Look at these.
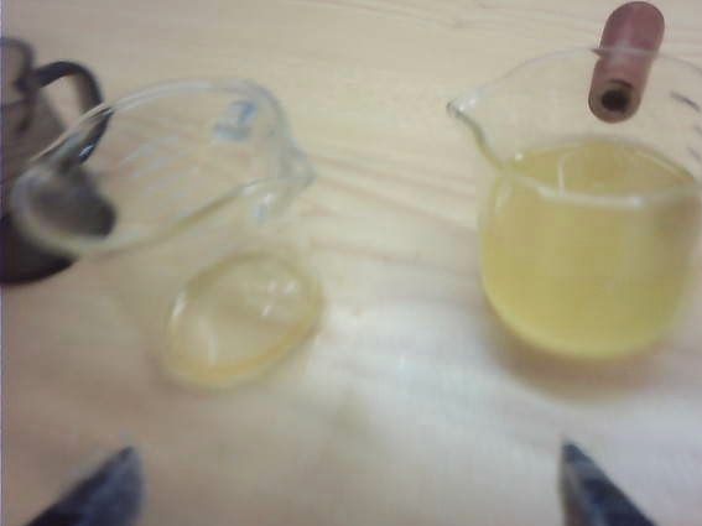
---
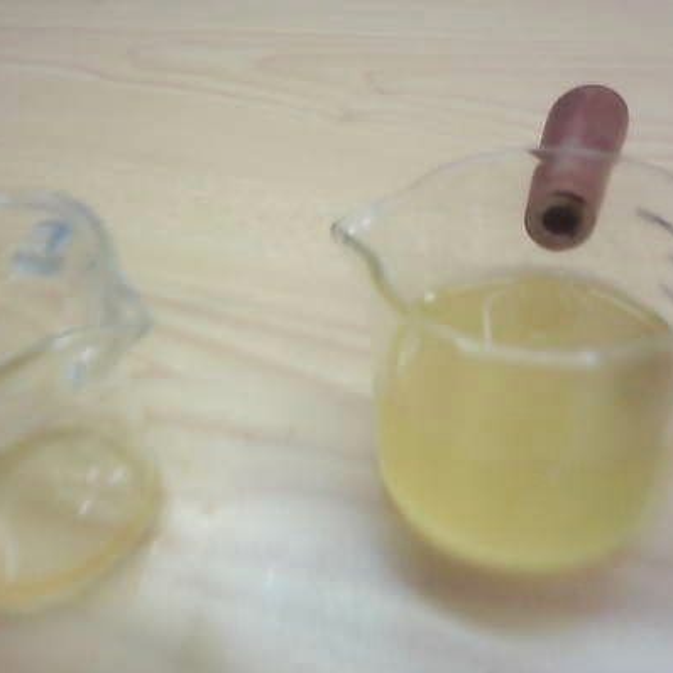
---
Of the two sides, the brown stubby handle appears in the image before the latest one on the right.
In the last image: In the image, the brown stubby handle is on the right.
